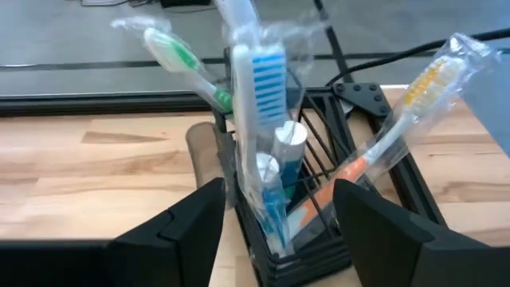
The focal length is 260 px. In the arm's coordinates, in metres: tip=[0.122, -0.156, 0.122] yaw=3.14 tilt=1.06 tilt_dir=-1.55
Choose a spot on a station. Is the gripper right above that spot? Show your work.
Station: pixel (307, 238)
Where the gripper would land: (276, 245)
Gap right in the picture ≈ 0.019 m
Gap up in the picture ≈ 0.004 m
Picture right, in the arm's axes = (cos(yaw), sin(yaw)) = (cos(3.14), sin(3.14)) = (-1.000, 0.002)
Picture up, in the arm's axes = (-sin(yaw), cos(yaw)) = (-0.002, -1.000)
Move = gap right × picture right + gap up × picture up = 0.019 × (-1.000, 0.002) + 0.004 × (-0.002, -1.000) = (-0.019, -0.004) m
Goal = tip + move = (0.122, -0.156) + (-0.019, -0.004) = (0.103, -0.160) m
Distance to move = √((-0.019)² + (-0.004)²) = 0.019 m
Lined up (within 0.02 m)? 0.019 < 0.02, so yes
